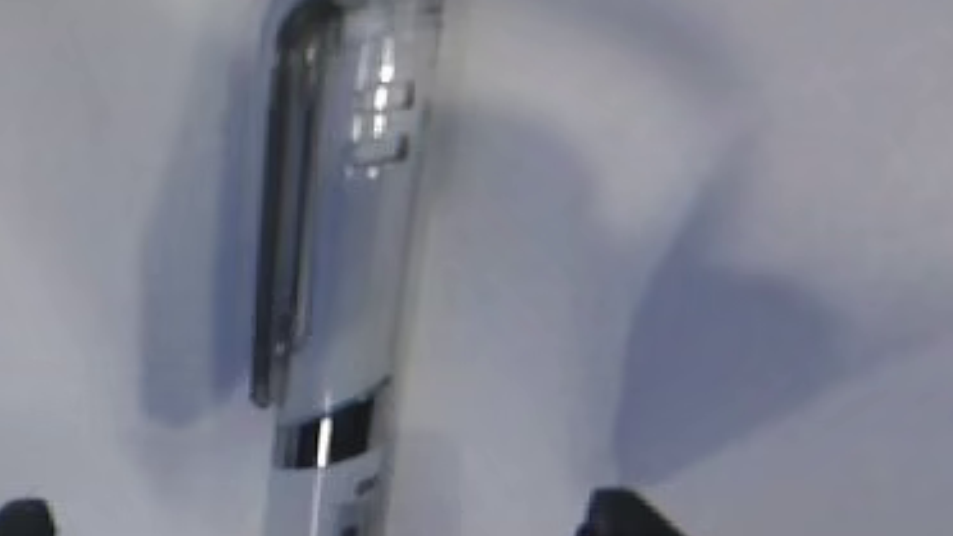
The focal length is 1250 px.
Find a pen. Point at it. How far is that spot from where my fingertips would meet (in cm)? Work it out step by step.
Where the fingertips would meet: pixel (304, 530), depth: about 12.1 cm
Pen: pixel (354, 52), depth: about 11.4 cm
Forward = object depth - fingertip depth = 11.4 - 12.1 = -0.7 cm
Right of the fingertips: about 0.5 cm
Down from the fingertips: about -4.5 cm
Distance = sqrt(forward^2 + right^2 + down^2) = sqrt((-0.7)^2 + 0.5^2 + (-4.5)^2) = 4.6 cm
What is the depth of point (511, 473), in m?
0.134
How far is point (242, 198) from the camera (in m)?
0.129
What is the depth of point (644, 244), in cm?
12.4
